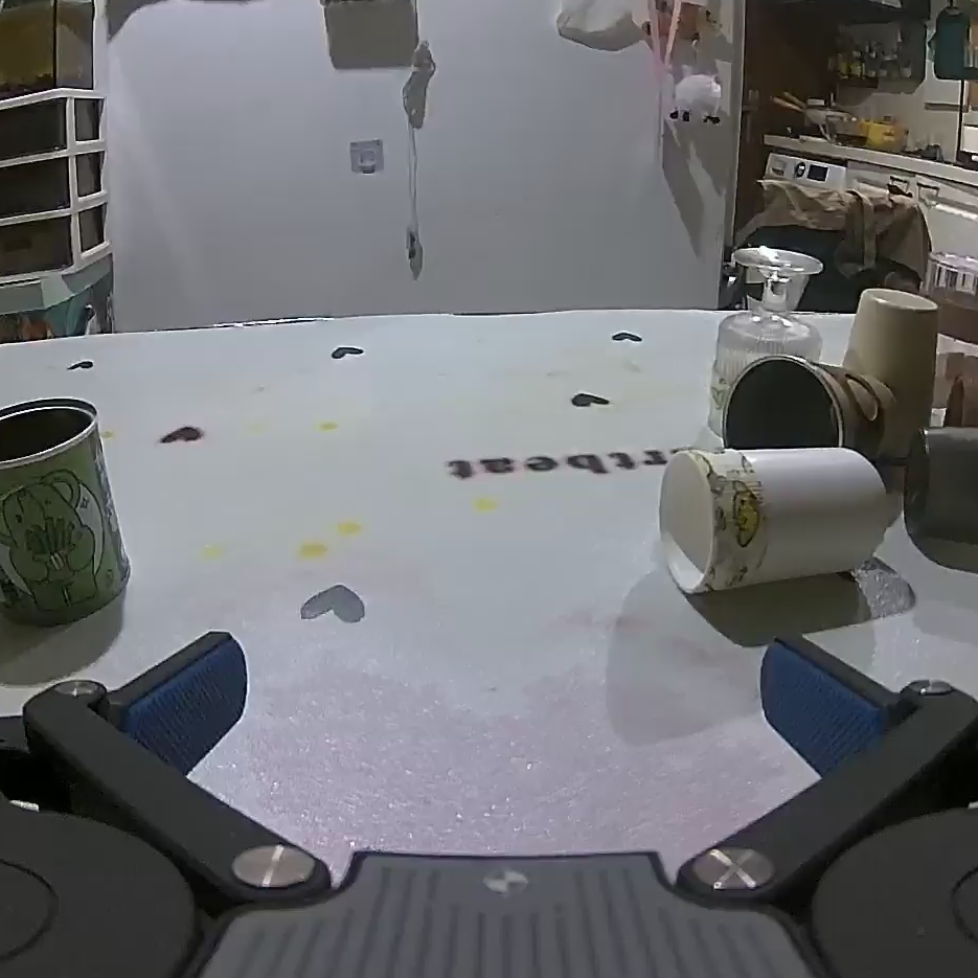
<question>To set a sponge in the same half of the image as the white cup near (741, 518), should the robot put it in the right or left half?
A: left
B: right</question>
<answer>B</answer>
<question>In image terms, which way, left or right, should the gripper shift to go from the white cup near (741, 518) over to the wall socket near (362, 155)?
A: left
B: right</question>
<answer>A</answer>
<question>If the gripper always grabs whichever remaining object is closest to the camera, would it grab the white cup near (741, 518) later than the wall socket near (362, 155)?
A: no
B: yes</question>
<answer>A</answer>
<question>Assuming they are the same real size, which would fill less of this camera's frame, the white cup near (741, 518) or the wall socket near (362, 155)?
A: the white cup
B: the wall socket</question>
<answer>B</answer>
